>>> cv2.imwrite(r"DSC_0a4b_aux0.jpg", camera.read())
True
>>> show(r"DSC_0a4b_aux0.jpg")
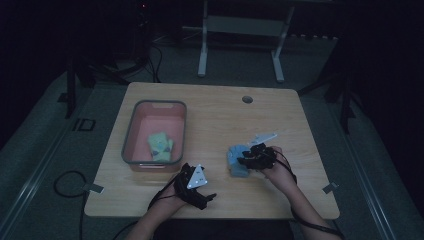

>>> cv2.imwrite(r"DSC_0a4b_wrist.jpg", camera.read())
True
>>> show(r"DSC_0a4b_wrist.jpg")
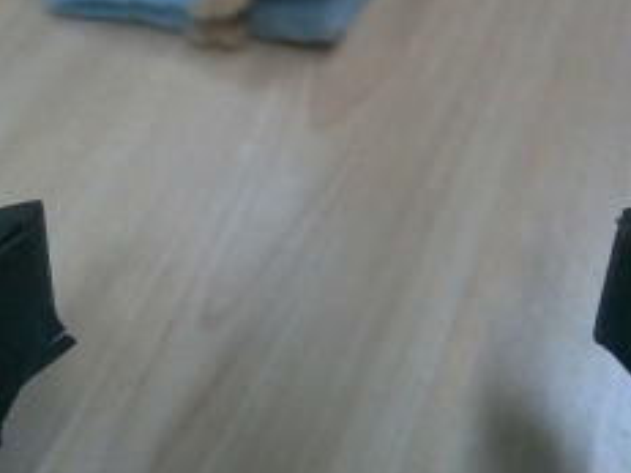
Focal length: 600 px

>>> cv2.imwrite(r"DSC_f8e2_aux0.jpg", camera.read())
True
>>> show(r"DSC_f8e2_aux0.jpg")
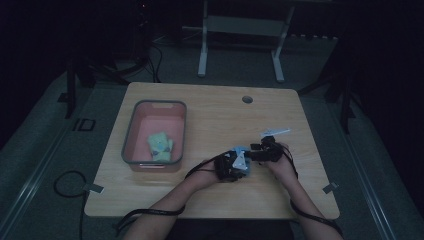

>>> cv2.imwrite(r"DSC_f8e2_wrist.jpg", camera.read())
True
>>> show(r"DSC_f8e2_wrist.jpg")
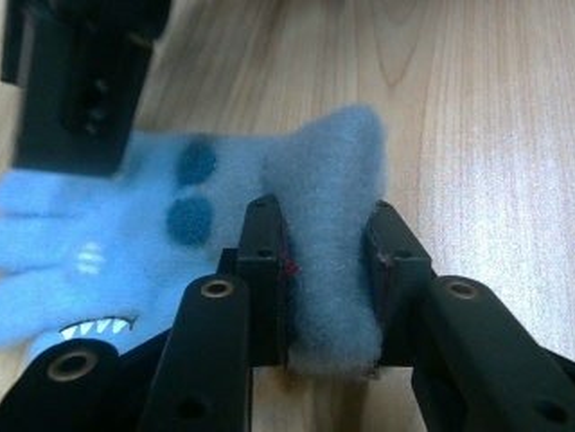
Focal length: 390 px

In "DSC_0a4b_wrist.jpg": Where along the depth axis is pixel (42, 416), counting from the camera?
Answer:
0.119 m
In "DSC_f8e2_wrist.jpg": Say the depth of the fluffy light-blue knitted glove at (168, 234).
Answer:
0.097 m
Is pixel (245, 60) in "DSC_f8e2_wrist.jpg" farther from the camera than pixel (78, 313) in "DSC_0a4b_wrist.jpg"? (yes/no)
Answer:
yes
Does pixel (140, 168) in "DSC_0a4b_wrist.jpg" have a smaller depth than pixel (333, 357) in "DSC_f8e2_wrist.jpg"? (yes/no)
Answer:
no
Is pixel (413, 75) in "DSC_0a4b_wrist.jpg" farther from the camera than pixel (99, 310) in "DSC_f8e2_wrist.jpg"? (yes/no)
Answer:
yes
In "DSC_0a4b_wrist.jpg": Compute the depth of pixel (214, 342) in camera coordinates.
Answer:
0.126 m
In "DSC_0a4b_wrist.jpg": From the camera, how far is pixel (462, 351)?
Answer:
0.123 m
